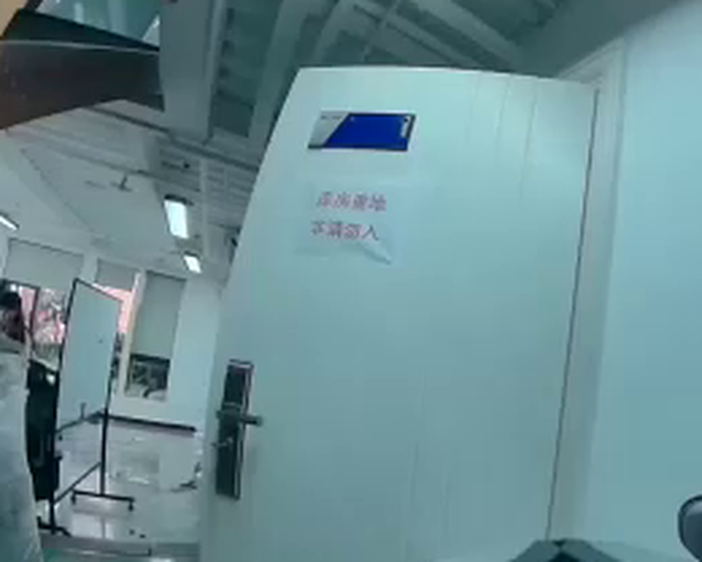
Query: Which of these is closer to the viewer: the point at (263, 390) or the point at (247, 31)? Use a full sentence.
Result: Comparing the point at (263, 390) with the point at (247, 31), the nearer to the camera is the point at (263, 390).
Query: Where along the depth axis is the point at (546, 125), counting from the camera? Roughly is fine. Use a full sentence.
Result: The distance between the lens and the point at (546, 125) is 96 cm.
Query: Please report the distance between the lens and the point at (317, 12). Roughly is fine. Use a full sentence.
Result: In this image, the depth of the point at (317, 12) is roughly 140 cm.
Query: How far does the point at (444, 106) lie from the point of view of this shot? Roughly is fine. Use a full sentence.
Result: The camera is separated from the point at (444, 106) by 109 cm.
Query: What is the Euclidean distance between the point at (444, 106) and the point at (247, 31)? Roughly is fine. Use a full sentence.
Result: A string stretched from the point at (444, 106) to the point at (247, 31) would measure 121 cm.
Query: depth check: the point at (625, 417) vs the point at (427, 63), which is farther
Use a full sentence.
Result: Depth comparison of the point at (625, 417) and the point at (427, 63): the farther is the point at (427, 63).
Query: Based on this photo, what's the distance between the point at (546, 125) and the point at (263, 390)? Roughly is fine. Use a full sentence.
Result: The distance from the point at (546, 125) to the point at (263, 390) is 98 cm.
